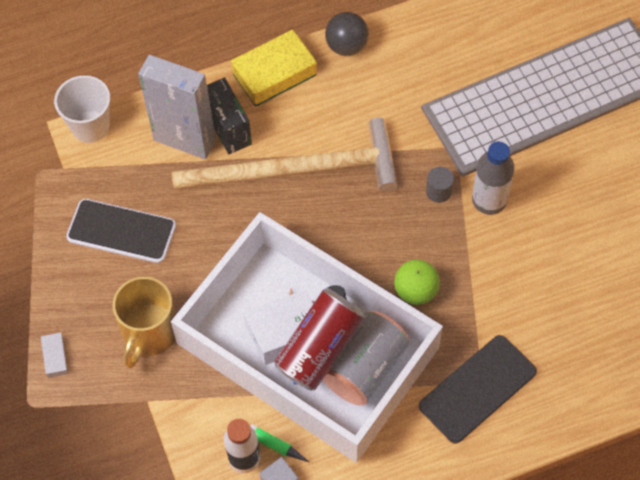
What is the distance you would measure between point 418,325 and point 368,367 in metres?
0.10

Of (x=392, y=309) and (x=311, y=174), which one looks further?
(x=311, y=174)

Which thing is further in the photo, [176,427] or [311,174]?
[311,174]

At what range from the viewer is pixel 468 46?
7.219 ft

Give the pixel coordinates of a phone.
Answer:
(121,230)

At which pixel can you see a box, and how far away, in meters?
(177,106), 2.008 meters

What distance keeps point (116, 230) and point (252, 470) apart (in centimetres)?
40.7

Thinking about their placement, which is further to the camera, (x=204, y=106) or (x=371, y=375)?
(x=204, y=106)

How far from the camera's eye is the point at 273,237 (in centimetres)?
201.0

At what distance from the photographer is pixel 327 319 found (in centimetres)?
184.5

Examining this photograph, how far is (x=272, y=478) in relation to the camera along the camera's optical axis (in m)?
1.86

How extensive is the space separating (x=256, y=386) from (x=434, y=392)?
0.24 m

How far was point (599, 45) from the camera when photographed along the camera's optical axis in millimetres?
2181

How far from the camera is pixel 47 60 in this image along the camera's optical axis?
311.1cm

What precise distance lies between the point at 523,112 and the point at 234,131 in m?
0.43

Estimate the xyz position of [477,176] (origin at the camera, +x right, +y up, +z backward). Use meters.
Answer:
(0.219, 0.088, -2.006)

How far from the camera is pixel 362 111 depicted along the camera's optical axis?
7.058 feet

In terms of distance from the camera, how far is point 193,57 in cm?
310.9

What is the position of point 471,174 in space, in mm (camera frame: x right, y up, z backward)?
(221, 95, -2100)
